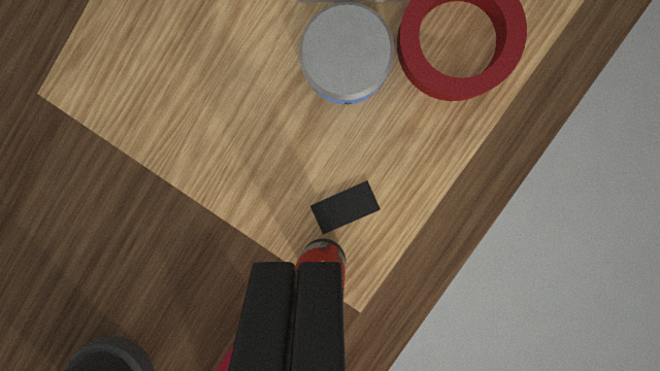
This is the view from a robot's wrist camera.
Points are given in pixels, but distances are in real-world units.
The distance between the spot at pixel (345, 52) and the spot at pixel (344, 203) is 14 centimetres.
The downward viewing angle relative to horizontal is 84°.
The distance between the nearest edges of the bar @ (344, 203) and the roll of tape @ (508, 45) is 10 centimetres.
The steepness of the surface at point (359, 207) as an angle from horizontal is 0°.
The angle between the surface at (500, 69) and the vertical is 90°.
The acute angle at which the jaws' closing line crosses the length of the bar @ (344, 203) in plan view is 24°.
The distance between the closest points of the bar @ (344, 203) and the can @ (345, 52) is 8 centimetres.
